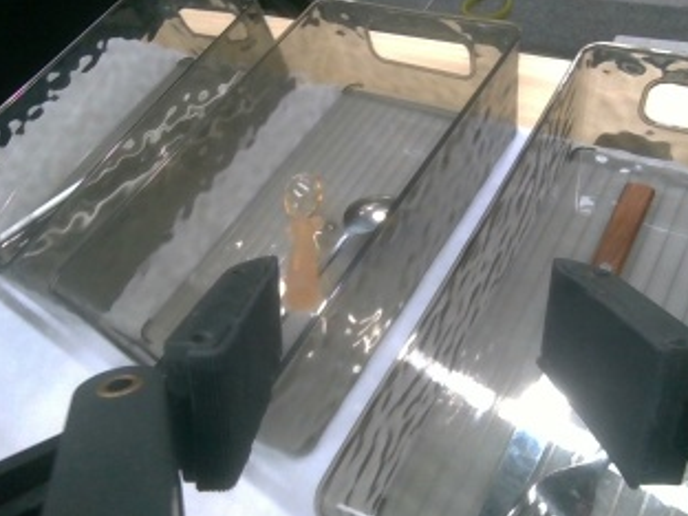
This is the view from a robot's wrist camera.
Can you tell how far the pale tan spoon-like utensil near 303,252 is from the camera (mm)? approx. 272 millimeters
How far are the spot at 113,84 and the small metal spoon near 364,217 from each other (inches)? approx. 11.7 inches
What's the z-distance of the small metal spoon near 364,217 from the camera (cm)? approx. 30.6 centimeters
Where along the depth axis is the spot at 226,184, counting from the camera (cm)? approx. 33.6 centimeters
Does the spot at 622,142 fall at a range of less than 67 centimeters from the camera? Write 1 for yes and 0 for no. 1
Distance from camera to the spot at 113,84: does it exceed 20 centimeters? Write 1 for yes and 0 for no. 1
